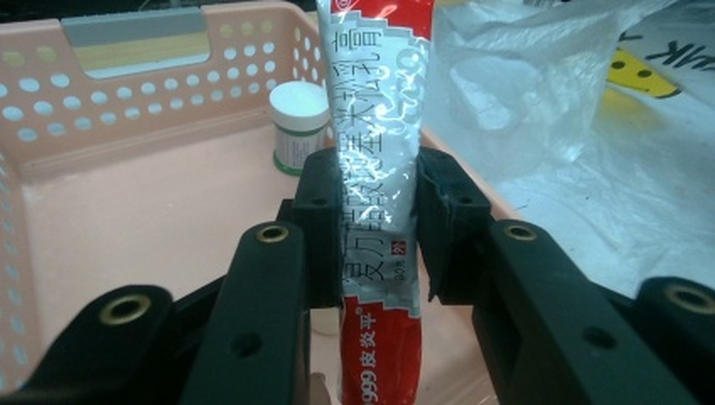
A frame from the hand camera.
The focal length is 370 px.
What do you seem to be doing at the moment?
I seem to be picking up a tube from a basket or putting it in.
Where along the depth axis is the surface at 22,63, counting from the camera? Tell me briefly.
Looks like 20.9 cm.
distance from camera to the small white jar at pixel 299,125? Tell me briefly.
Roughly 23.5 cm.
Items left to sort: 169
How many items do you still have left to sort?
169 items
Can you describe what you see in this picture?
Black gripper fingers hold a red and silver tube with Chinese writing above a pink basket that has a small white-capped container in it, with clear plastic to the right.
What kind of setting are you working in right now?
I'm working over a pink plastic basket with holes in its sides, next to some clear plastic wrapping.
More than 20 cm between the camera and the tube at pixel 378,169?
no
Please give distance of the small white jar at pixel 299,125 from the tube at pixel 378,169. Answer in a sentence.
It comes to 15.2 cm.
